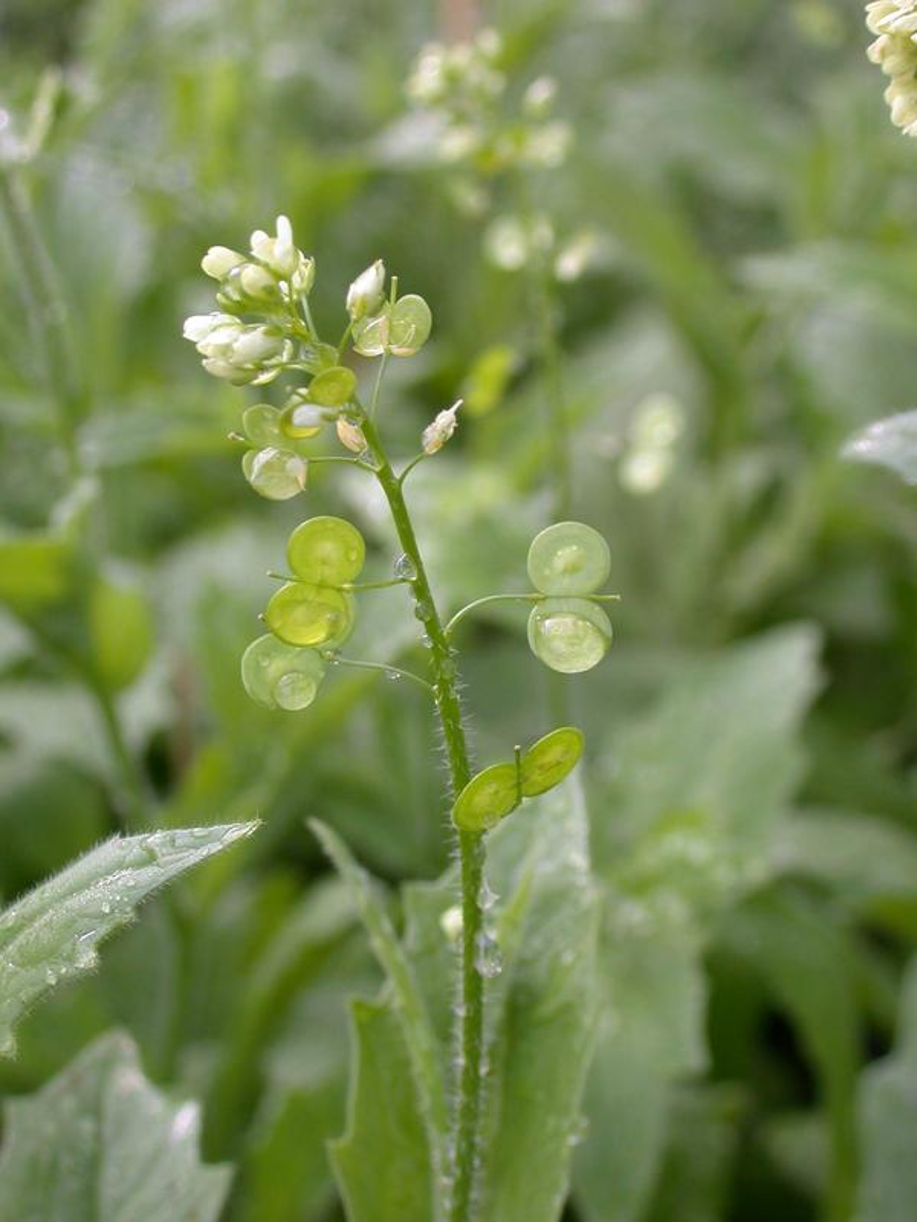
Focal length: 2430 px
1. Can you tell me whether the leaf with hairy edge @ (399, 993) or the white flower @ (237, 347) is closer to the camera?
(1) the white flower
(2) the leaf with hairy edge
1
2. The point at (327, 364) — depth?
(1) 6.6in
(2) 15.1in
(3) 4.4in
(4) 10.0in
1
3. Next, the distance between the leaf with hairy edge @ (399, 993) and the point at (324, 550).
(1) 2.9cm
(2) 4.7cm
2
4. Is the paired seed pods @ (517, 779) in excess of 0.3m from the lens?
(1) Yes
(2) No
2
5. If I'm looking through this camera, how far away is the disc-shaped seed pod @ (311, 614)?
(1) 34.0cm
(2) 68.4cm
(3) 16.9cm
3
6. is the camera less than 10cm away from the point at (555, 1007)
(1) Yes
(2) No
2
